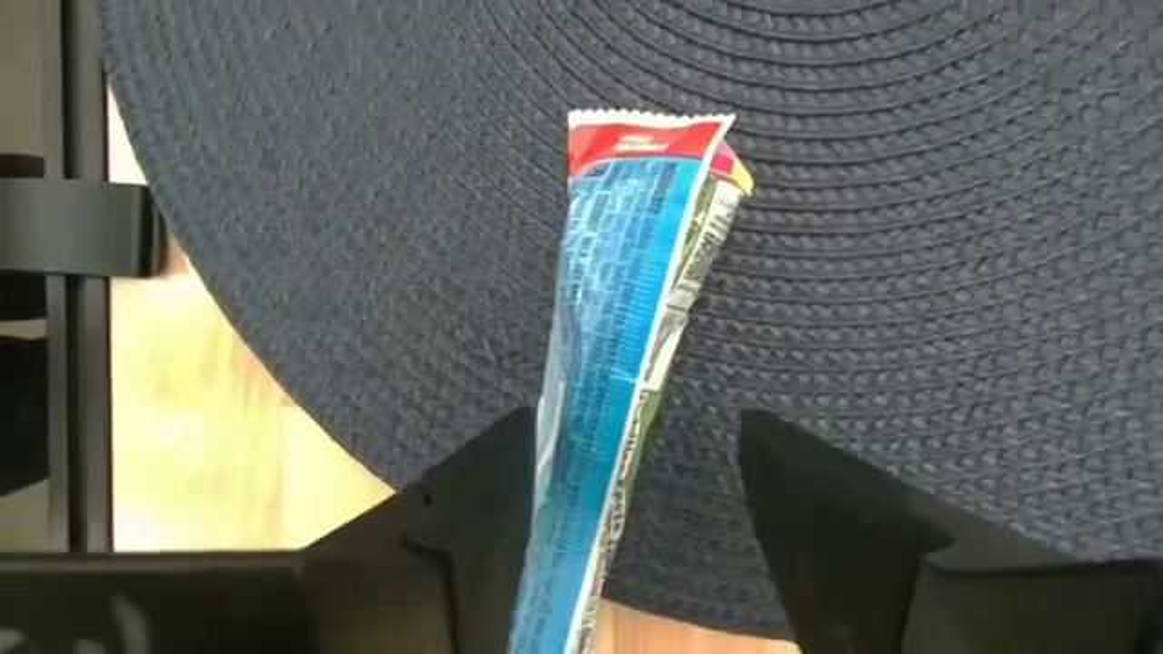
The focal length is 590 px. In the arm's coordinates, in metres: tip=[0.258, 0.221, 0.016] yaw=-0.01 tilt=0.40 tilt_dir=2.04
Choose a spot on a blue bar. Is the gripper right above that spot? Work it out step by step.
Blue bar: pixel (609, 393)
Where the gripper would land: (639, 431)
Gap right in the picture ~ -0.005 m
Gap up in the picture ~ 0.007 m
Picture right, in the arm's axes = (cos(yaw), sin(yaw)) = (cos(-0.01), sin(-0.01)) = (1.000, -0.010)
Picture up, in the arm's axes = (-sin(yaw), cos(yaw)) = (0.010, 1.000)
Move = gap right * picture right + gap up * picture up = -0.005 * (1.000, -0.010) + 0.007 * (0.010, 1.000) = (-0.005, 0.007) m
Goal = tip + move = (0.258, 0.221) + (-0.005, 0.007) = (0.253, 0.228) m
Distance to move = sqrt((-0.005)**2 + 0.007**2) = 0.009 m
Lined up (within 0.02 m)? 0.009 < 0.02, so yes
